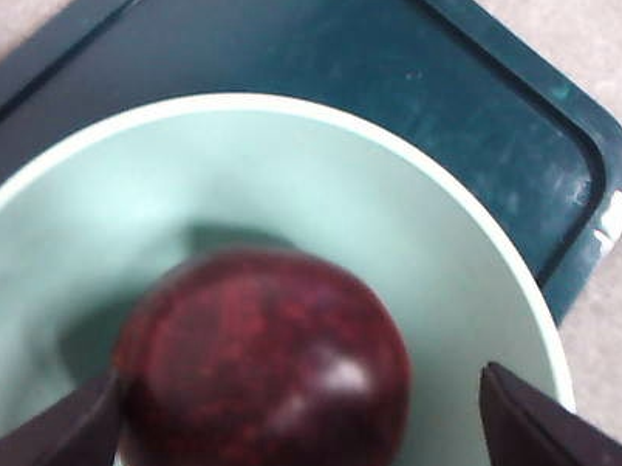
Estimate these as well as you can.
(1) What's the sideways correction so the jaws line up with the plum?
Solution: left by 0.8cm
